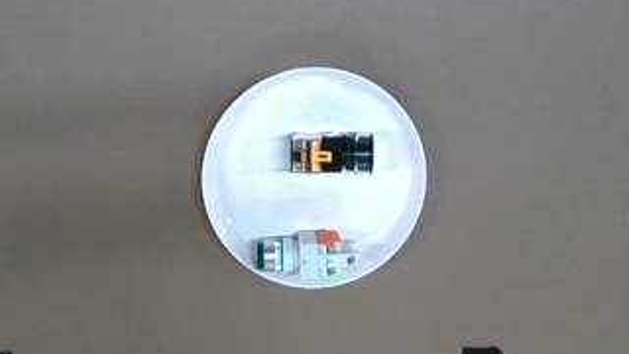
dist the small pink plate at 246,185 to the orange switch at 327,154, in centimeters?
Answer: 7.9 cm
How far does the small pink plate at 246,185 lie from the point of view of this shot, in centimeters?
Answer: 63.4 cm
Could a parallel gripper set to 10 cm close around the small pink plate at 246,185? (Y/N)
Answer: N
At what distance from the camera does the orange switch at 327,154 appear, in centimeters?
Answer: 60.1 cm
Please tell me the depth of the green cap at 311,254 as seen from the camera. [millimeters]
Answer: 621 mm
